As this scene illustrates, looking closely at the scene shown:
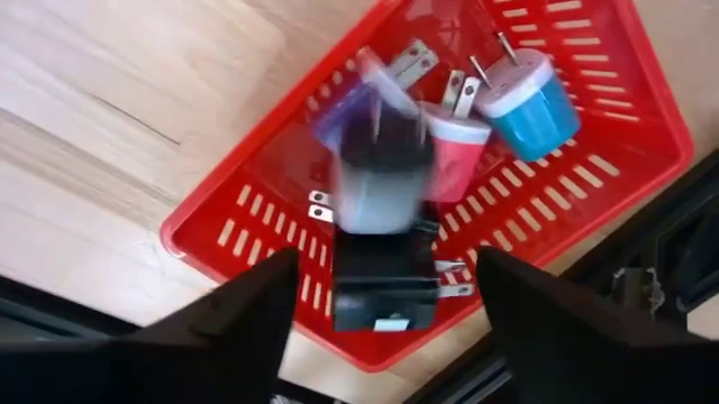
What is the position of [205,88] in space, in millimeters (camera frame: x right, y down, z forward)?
(-63, -46, 150)

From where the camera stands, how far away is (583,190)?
146 mm

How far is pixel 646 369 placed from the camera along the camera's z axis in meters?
0.052

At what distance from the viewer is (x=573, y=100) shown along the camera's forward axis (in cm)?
15.2

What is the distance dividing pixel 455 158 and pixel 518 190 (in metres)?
0.043

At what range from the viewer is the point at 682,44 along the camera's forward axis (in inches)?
6.22

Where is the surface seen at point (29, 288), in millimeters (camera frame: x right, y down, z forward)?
(-176, 48, 194)

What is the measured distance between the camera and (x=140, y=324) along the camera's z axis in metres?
0.212

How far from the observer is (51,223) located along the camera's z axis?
175mm

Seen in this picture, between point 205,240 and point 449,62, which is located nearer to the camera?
point 205,240

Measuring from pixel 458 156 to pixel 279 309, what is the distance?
9.1 cm

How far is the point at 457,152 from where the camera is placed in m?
0.142

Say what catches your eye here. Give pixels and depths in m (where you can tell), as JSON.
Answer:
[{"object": "smeared dark-and-white charger block", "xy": [381, 181], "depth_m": 0.112}, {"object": "black plug adapter", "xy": [384, 294], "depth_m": 0.119}, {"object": "red plastic mesh basket", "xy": [242, 208]}]

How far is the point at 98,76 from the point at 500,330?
171 millimetres

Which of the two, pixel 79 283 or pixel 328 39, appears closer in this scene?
pixel 328 39

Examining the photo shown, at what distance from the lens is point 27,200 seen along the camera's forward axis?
16.8cm

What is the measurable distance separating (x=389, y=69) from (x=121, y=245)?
0.157m

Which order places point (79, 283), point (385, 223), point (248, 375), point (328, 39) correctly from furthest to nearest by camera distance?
point (79, 283)
point (328, 39)
point (385, 223)
point (248, 375)
